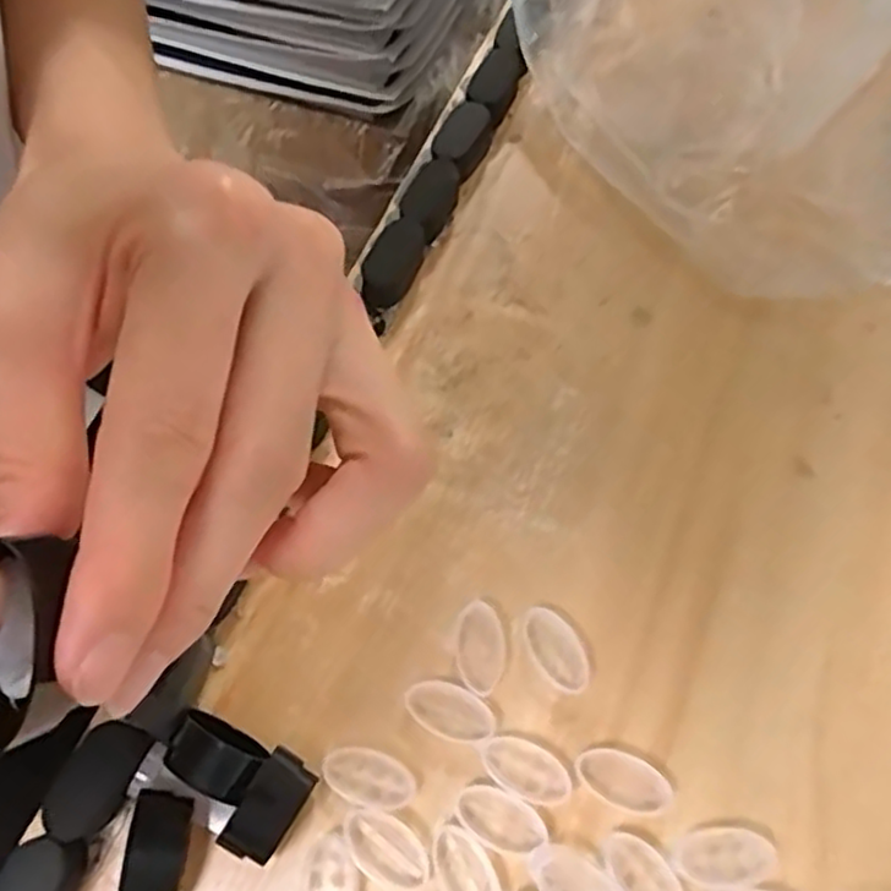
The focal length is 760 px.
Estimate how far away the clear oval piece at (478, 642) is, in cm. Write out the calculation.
Edge pixels: (481, 599), (481, 697)
Real size ≈ 3.6 cm
Apparent size = 697 - 599 = 98 px
Distance = focal length · real size / apparent size = 760 · 3.6 / 98 = 27.9 cm
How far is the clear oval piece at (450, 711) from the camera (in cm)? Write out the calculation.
Edge pixels: (406, 690), (493, 734)
Real size ≈ 3.4 cm
Apparent size = √((493 - 406)² + (734 - 690)²) = 97 px
Distance = focal length · real size / apparent size = 760 · 3.4 / 97 = 26.6 cm
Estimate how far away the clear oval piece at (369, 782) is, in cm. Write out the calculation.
Edge pixels: (321, 767), (416, 788)
Real size ≈ 3.4 cm
Apparent size = √((416 - 321)² + (788 - 767)²) = 97 px
Distance = focal length · real size / apparent size = 760 · 3.4 / 97 = 26.6 cm
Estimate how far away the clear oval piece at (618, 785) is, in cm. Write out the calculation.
Edge pixels: (576, 760), (672, 800)
Real size ≈ 3.6 cm
Apparent size = √((672 - 576)² + (800 - 760)²) = 104 px
Distance = focal length · real size / apparent size = 760 · 3.6 / 104 = 26.3 cm
